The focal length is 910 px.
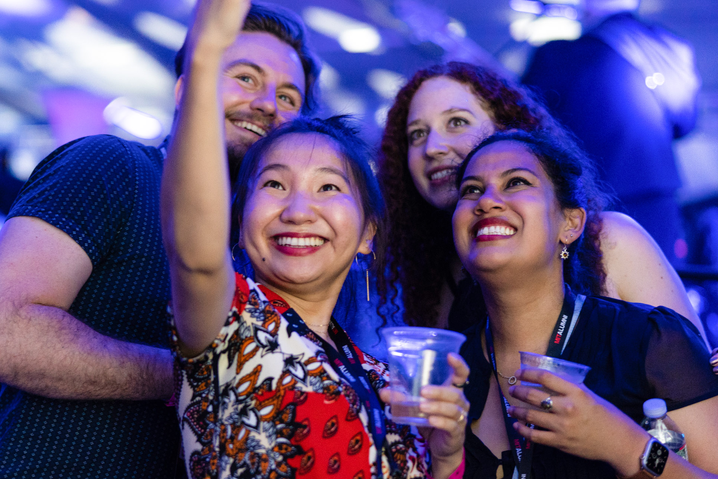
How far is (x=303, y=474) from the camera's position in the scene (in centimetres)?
157

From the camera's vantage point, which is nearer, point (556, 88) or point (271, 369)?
point (271, 369)

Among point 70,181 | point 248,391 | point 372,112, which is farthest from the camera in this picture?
point 372,112

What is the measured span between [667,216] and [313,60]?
6.50ft

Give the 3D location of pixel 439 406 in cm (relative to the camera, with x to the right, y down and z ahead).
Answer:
(14, 29, 157)

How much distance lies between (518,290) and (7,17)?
1263 cm

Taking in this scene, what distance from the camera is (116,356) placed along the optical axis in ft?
6.08

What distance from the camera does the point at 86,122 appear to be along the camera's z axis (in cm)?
1276

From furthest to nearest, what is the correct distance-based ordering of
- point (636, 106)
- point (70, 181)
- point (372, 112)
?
point (372, 112)
point (636, 106)
point (70, 181)

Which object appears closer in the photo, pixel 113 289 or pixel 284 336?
pixel 284 336

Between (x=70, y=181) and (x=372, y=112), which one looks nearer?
(x=70, y=181)

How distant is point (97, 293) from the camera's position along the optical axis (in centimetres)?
199

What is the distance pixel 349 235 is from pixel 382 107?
157cm

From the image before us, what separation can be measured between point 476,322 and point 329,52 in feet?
33.6

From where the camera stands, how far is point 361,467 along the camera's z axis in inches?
63.8

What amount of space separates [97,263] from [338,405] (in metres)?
0.68

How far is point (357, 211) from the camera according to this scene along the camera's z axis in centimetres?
185

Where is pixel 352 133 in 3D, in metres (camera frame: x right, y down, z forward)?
(-0.01, -0.24, 2.07)

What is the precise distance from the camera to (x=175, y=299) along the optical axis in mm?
1509

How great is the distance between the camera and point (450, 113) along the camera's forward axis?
282 centimetres

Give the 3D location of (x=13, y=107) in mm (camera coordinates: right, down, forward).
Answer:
(-6080, -2318, 15993)

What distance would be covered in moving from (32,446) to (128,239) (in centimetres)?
48

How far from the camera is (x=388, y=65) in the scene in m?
12.5
